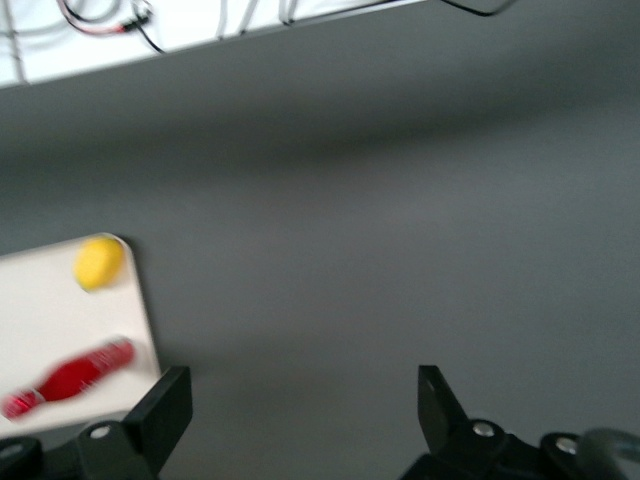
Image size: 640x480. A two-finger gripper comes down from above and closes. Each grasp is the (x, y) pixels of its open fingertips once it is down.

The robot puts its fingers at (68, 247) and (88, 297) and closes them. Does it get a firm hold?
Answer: No

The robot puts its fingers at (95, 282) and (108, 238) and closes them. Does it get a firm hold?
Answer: No

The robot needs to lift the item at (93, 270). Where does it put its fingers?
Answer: [[91, 236], [112, 286]]

